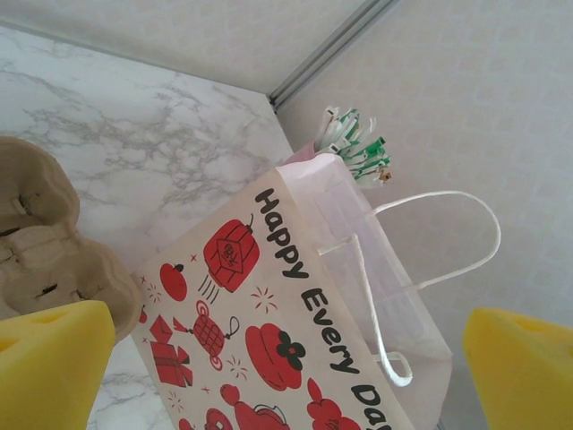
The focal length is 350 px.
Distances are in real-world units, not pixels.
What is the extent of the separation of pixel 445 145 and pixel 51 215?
0.652 meters

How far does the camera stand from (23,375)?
0.213 ft

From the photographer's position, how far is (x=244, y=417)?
30.3 centimetres

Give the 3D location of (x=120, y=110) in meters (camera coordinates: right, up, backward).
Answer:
(-0.243, 0.152, -0.513)

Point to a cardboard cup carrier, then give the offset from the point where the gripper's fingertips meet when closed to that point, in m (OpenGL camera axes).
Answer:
[45,242], offset (-0.208, 0.005, -0.204)

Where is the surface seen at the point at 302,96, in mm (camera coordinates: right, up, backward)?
(42, 291, -871)

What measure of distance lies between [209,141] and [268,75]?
29.6cm

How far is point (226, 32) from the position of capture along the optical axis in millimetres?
641

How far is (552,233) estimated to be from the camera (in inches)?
23.10

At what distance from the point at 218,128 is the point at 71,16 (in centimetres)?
27.0

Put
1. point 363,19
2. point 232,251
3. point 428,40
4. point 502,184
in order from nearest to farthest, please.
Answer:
point 232,251
point 502,184
point 428,40
point 363,19

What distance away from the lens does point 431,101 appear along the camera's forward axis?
0.687 meters

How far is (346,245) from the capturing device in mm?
343

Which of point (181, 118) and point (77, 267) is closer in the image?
point (77, 267)

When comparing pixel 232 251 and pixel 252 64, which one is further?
pixel 252 64

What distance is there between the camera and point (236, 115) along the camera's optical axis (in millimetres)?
720

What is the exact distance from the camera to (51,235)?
0.306 m

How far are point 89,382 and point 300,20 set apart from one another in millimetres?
743
